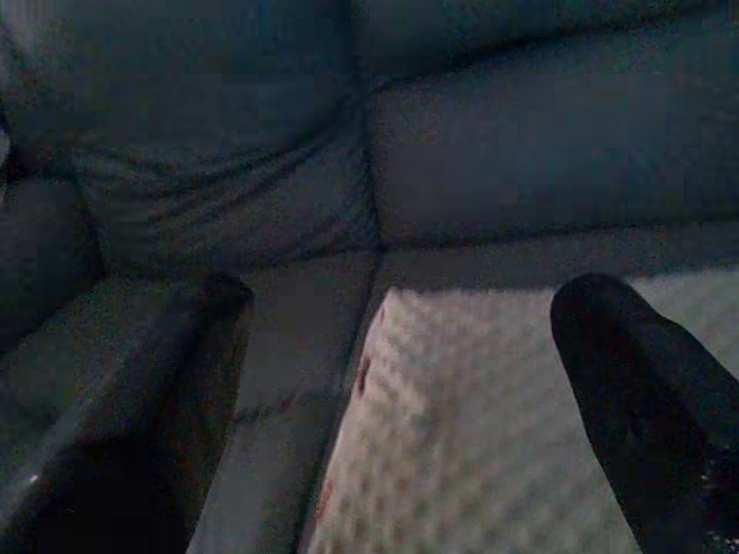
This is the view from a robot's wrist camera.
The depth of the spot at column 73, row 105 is 28.2 inches.
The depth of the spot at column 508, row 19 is 23.0 inches.
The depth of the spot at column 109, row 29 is 24.7 inches.
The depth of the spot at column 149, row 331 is 3.1 inches.
